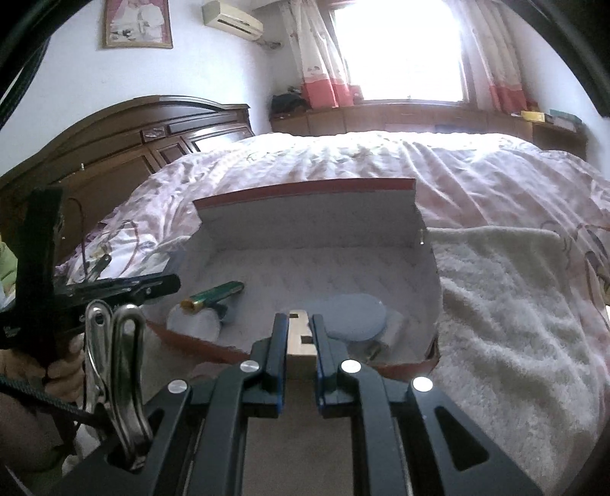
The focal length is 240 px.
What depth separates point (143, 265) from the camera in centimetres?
39.2

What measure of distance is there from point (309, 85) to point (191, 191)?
2.162 meters

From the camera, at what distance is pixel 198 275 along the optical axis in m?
0.308

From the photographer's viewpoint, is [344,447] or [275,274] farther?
[275,274]

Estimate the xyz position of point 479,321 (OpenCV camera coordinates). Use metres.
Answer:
(0.169, 0.055, 0.159)

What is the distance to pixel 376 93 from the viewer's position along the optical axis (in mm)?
2055

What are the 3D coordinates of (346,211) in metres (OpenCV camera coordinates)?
(0.055, -0.053, 0.244)

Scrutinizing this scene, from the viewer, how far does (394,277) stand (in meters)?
0.226

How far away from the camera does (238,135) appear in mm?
1633

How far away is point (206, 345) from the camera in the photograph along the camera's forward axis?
0.556ft

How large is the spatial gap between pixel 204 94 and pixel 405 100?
1.936 meters

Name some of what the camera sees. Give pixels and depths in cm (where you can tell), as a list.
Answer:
- cream fleecy blanket [507, 305]
- pale wooden block [300, 334]: 10.2 cm

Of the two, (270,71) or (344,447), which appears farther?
(270,71)

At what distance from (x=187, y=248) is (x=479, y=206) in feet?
1.404

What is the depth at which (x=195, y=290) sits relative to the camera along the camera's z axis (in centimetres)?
29.4

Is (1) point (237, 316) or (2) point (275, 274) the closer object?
(1) point (237, 316)

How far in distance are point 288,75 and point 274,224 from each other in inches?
111.13

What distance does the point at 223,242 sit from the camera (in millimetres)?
335
